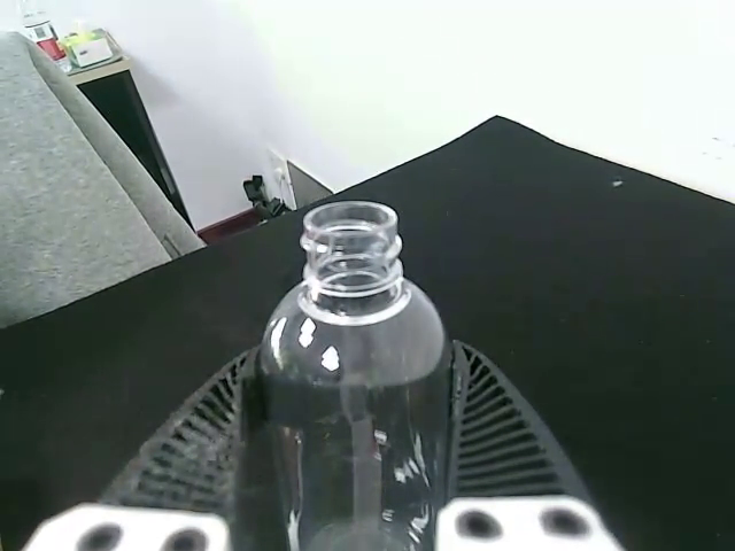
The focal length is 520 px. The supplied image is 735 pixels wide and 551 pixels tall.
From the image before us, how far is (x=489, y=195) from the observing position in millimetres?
442

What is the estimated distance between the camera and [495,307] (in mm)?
344

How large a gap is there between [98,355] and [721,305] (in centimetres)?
42.1

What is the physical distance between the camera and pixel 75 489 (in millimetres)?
304

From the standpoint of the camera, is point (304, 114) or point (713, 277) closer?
point (713, 277)

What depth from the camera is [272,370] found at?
122 mm

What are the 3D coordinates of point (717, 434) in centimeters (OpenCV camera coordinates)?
(17.2, 7.9, 25.1)

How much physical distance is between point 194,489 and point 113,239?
1.415ft

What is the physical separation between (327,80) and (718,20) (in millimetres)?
611

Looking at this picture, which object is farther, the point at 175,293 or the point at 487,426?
the point at 175,293

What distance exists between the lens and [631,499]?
0.24 meters

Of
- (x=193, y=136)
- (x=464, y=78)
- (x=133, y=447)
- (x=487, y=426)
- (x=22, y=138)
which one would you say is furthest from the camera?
(x=193, y=136)

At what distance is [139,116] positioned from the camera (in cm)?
130.0

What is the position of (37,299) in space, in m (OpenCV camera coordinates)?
(-0.277, 0.025, 0.449)

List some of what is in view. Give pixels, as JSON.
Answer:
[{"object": "clear round plastic bottle", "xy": [350, 346]}]

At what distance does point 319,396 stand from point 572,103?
448mm

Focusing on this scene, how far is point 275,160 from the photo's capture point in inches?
50.85

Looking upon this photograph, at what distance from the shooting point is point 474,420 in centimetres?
10.6
